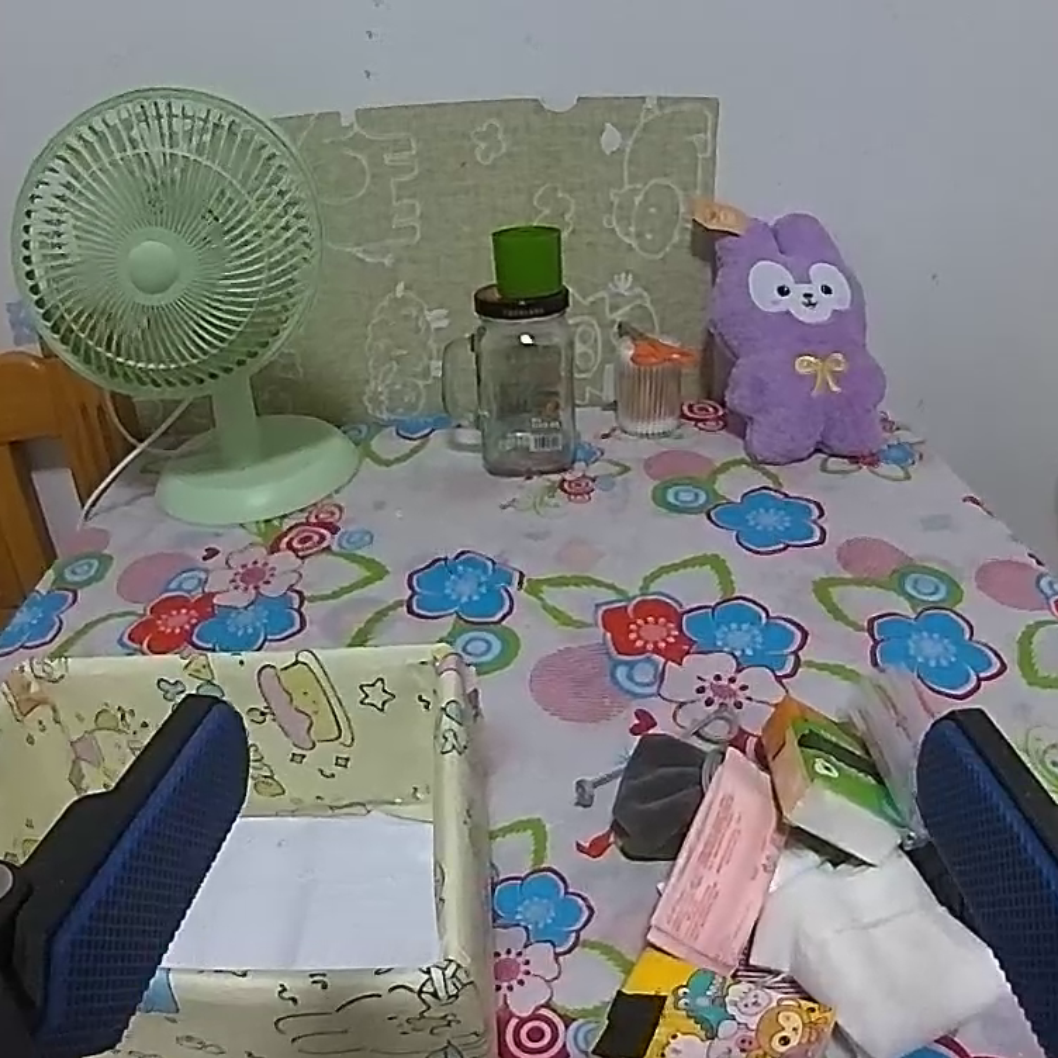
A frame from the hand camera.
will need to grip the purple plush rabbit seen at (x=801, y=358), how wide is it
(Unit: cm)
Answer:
12.5
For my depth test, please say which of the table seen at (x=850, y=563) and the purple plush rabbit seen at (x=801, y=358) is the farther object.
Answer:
purple plush rabbit
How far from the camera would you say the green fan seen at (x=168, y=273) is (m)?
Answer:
0.492
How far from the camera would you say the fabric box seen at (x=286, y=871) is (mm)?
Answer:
321
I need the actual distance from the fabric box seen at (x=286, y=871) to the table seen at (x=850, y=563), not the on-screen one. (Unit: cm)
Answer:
39.1
